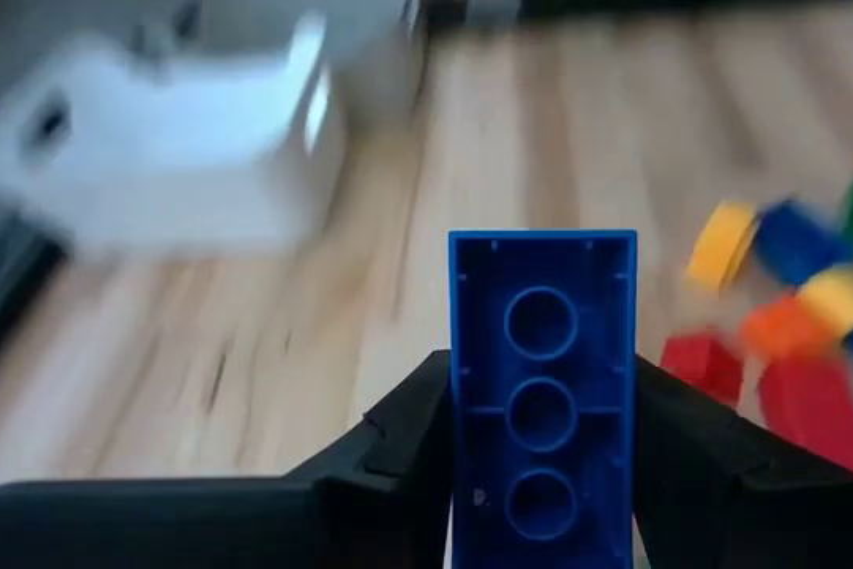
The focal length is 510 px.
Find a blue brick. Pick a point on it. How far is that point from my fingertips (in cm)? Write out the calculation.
Where the fingertips would meet: at (530, 378), depth ≈ 11.0 cm
Blue brick: at (800, 247), depth ≈ 27.1 cm
Ahead = object depth - fingertip depth = 27.1 - 11.0 = 16.1 cm
Right of the fingertips ≈ 15.9 cm
Down from the fingertips ≈ -4.1 cm
Distance = √(ahead² + right² + down²) = √(16.1² + 15.9² + (-4.1)²) = 23.0 cm
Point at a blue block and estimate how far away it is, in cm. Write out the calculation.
Location: (544, 283)
Opposite edges: (454, 399), (632, 399)
Span in the image = 632 - 454 = 178 px
Actual span ≈ 3.0 cm
Depth = focal length · actual span / span in the image = 510 · 3.0 / 178 = 8.6 cm
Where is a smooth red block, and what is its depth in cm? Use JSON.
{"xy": [702, 361], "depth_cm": 24.1}
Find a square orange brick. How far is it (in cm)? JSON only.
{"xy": [785, 332], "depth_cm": 24.3}
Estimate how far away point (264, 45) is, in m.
0.477
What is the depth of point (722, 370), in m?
0.244
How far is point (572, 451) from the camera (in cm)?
8.8
